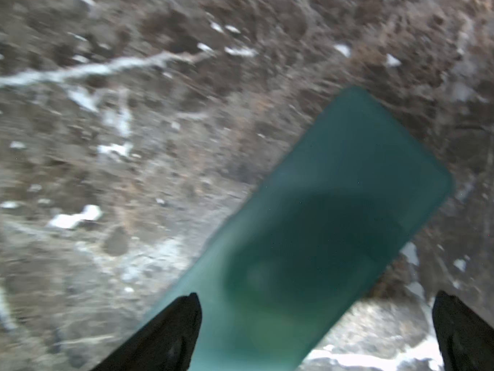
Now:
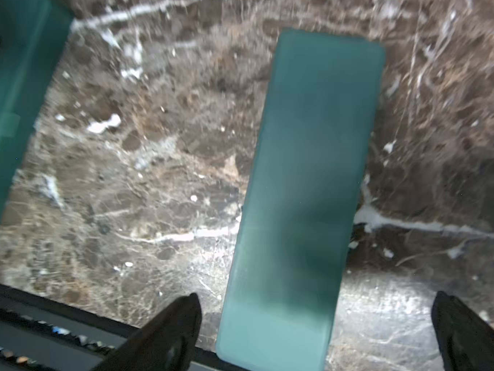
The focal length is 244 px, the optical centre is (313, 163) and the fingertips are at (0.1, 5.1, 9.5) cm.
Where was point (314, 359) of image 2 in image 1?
out of view
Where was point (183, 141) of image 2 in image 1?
[189, 245]
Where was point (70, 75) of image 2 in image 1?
[23, 146]
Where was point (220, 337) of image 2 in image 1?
out of view
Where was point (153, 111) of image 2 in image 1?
[147, 203]
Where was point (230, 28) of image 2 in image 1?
[253, 97]
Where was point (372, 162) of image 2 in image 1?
[440, 282]
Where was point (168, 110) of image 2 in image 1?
[168, 203]
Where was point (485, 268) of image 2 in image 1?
out of view
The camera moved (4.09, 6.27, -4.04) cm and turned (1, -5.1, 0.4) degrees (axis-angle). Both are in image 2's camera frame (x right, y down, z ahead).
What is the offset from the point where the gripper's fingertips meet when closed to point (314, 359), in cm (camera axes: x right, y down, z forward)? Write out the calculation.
In image 1: out of view, so can't triangulate
Depth by eye ~ 13.0 cm
Right of the camera ~ 0.1 cm
Down from the camera ~ 9.7 cm
Offset = (right, down, depth) - fingertips = (0.1, 9.7, 13.0) - (0.1, 5.1, 9.5) = (0.0, 4.6, 3.5) cm
Between the fingers? no
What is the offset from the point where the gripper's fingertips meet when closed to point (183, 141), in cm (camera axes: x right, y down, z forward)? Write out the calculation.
In image 1: (189, 245)
Lens distortion: small
With the camera's turn undone = (189, 245) rotated by (-1, 5.1, -0.4) degrees = (215, 247)
Parallax in y = 247 - 141 = 106 px
Pixels from centre = 247 - 163 = 84 px
Depth = (focal length * move down - pixels from centre * move ahead) / parallax = (244 * 6.27 - 84 * (-4.04)) / 106 = (1529.88 - (-339.36)) / 106 = 1869.24 / 106 = 17.6 cm
Right of the camera = (x - centre x) * depth / focal length = (183 - 313) * 17.6 / 244 = -9.4 cm
Down from the camera = (y - centre y) * depth / focal length = (141 - 163) * 17.6 / 244 = -1.6 cm
Offset = (right, down, depth) - fingertips = (-9.4, -1.6, 17.6) - (0.1, 5.1, 9.5) = (-9.5, -6.7, 8.1) cm
Between the fingers? no
